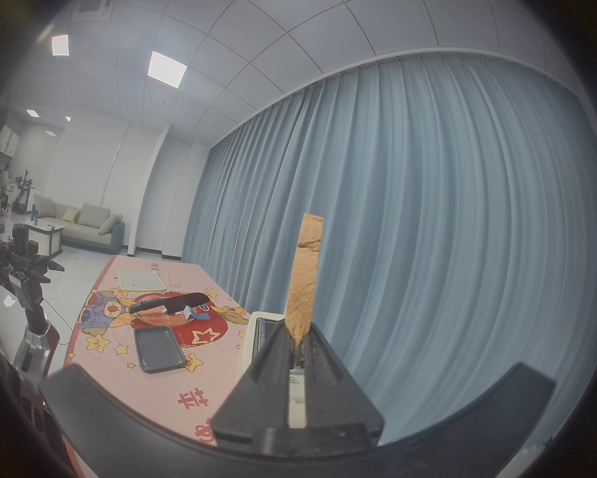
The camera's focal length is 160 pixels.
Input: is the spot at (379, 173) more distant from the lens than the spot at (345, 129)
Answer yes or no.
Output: No.
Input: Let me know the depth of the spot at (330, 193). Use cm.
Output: 104.6cm.
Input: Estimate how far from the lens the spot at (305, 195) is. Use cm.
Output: 124.1cm.
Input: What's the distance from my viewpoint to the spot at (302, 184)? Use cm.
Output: 124.0cm.
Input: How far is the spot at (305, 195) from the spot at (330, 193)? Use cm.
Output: 25.5cm.
